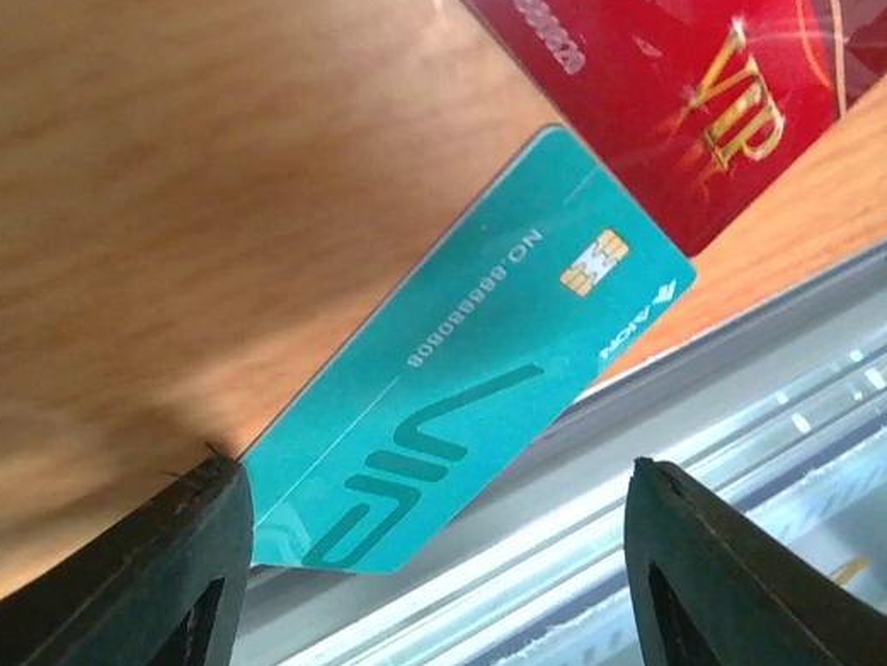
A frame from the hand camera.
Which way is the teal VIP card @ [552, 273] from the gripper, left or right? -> For the teal VIP card @ [552, 273], it's right.
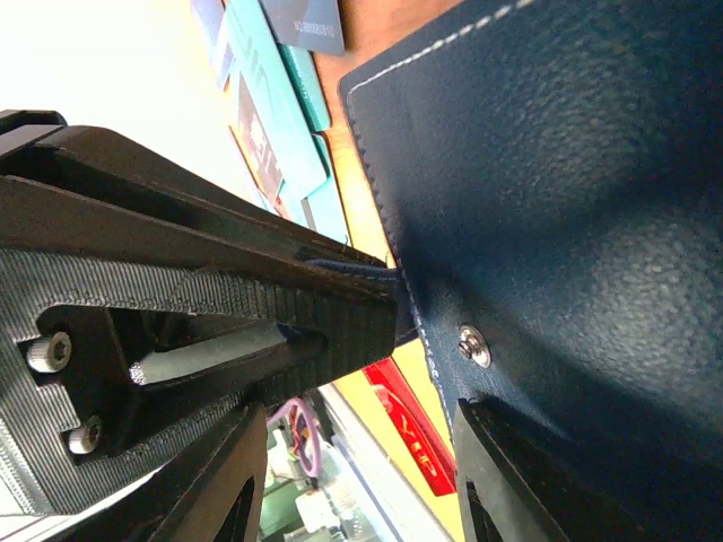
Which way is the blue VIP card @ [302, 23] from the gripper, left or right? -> For the blue VIP card @ [302, 23], it's left.
